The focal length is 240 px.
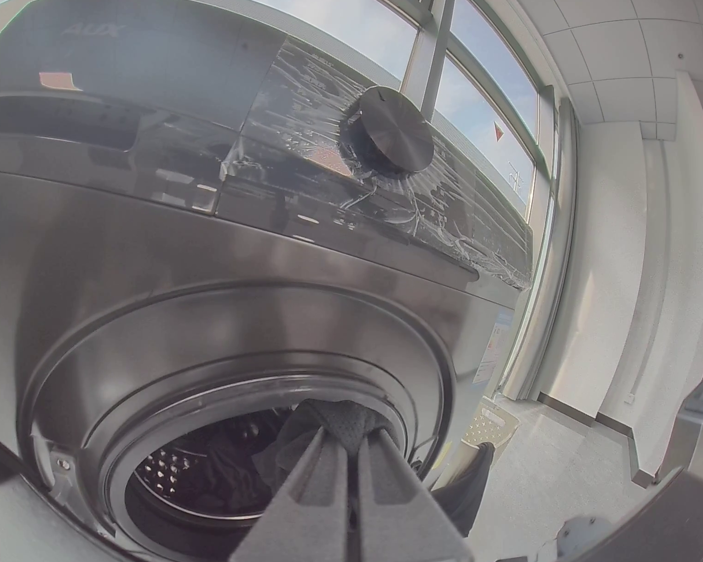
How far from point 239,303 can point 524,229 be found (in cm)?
34.3

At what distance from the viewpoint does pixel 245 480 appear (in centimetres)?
28.9

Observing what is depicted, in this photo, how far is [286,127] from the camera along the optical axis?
10.5 centimetres

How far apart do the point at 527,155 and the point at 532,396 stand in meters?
2.09

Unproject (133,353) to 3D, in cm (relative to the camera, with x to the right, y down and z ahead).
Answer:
(-11.9, 3.9, 9.8)

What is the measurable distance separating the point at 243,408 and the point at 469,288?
8.50 inches

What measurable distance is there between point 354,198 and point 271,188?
4.8 centimetres

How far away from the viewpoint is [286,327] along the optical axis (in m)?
0.14

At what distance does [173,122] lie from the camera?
7.9 centimetres

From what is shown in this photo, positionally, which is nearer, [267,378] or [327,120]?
[327,120]

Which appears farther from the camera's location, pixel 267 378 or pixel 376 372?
pixel 376 372

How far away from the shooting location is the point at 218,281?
4.42 inches

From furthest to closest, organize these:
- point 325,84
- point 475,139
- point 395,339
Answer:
point 475,139
point 395,339
point 325,84

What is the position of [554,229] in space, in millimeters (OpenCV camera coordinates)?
(1700, -442, 1614)

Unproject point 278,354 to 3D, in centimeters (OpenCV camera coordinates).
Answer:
(-4.7, 4.7, 14.6)

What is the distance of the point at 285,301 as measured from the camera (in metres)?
0.14

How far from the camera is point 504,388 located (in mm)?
1713

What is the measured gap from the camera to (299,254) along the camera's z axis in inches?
5.11

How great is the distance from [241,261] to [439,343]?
7.28 inches

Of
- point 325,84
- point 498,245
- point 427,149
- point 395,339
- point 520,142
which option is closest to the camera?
point 325,84

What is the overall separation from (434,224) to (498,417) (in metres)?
0.96

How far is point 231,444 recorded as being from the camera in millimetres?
332

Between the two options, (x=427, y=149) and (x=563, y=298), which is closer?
(x=427, y=149)
